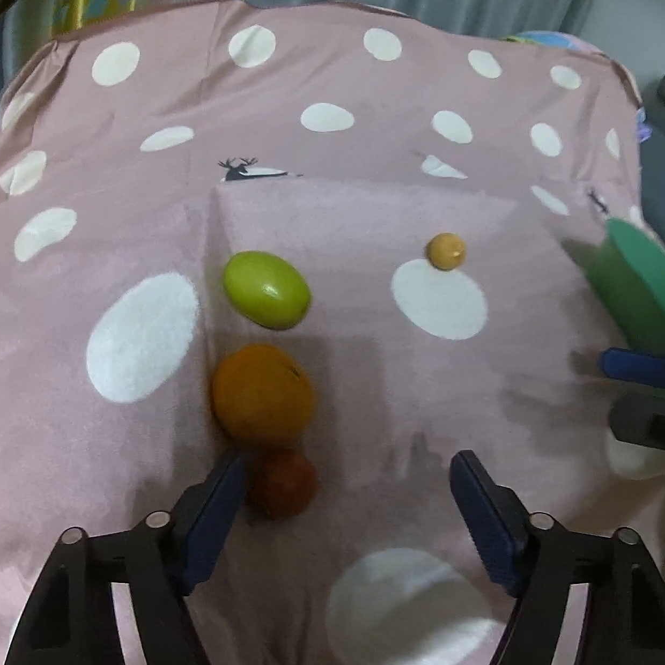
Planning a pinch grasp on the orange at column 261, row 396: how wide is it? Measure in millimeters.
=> 41mm
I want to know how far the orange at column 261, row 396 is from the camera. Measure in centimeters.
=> 12cm
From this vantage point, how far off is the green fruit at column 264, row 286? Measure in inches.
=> 6in
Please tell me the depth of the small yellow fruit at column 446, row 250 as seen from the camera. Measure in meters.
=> 0.22m
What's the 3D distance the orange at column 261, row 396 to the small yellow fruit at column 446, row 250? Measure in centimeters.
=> 17cm
